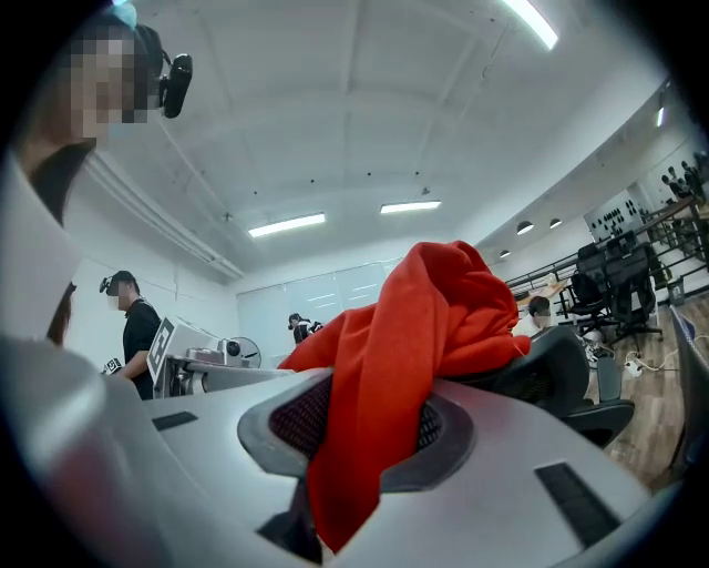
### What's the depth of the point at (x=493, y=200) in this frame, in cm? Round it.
267

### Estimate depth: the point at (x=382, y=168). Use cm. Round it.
280

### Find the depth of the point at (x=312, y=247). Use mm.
3726

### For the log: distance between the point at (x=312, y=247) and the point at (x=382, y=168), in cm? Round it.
224

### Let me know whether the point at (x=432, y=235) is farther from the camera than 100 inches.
yes

